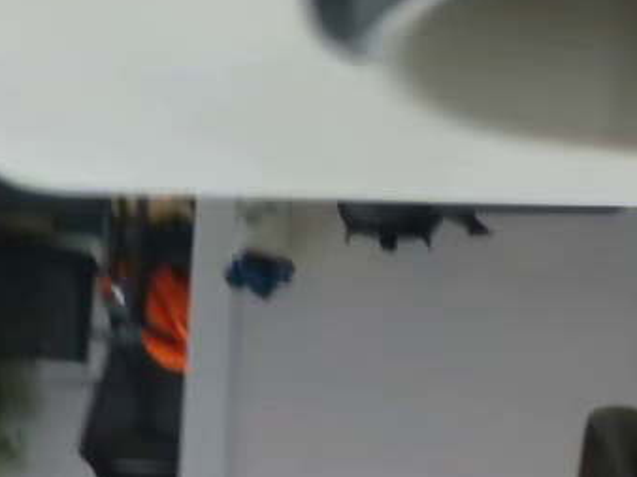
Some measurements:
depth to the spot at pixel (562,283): 1.437 m
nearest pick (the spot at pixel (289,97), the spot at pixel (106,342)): The spot at pixel (289,97)
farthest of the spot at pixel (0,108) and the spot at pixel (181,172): The spot at pixel (181,172)
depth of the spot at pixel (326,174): 0.618 m
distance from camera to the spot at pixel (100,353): 3.221 m
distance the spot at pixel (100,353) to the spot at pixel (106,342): 0.082 m
